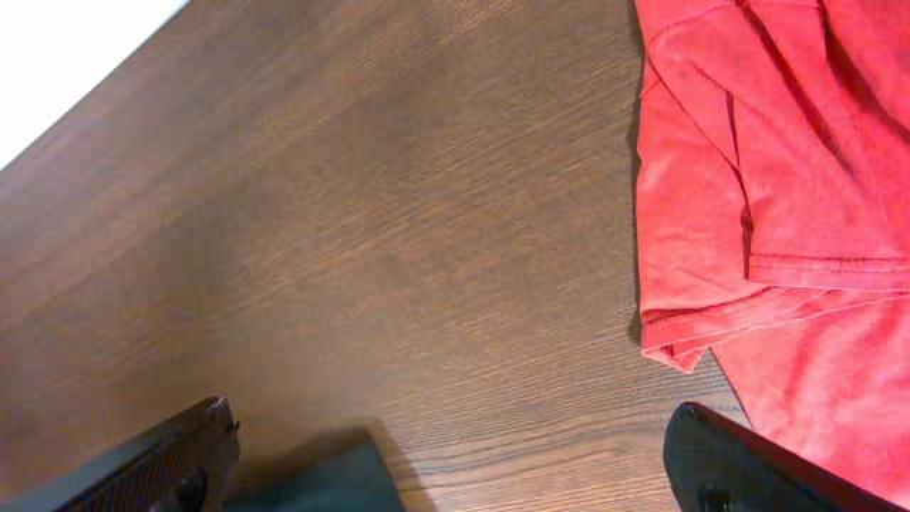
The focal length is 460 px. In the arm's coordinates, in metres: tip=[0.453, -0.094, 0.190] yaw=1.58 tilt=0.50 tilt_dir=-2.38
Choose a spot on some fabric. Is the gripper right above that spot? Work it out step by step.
Fabric: at (772, 211)
Going straight down, the gripper lands at: (567, 292)
Offset right in the picture ≈ 0.101 m
Offset up in the picture ≈ 0.048 m
Picture right, in the arm's axes = (cos(yaw), sin(yaw)) = (cos(1.58), sin(1.58)) = (-0.009, 1.000)
Picture up, in the arm's axes = (-sin(yaw), cos(yaw)) = (-1.000, -0.009)
Move = offset right × picture right + offset up × picture up = 0.101 × (-0.009, 1.000) + 0.048 × (-1.000, -0.009) = (-0.049, 0.101) m
Goal = tip + move = (0.453, -0.094) + (-0.049, 0.101) = (0.404, 0.007) m
Distance to move = √((-0.049)² + 0.101²) = 0.112 m
Lined up (within 0.02 m)? 0.112 ≥ 0.02, so no
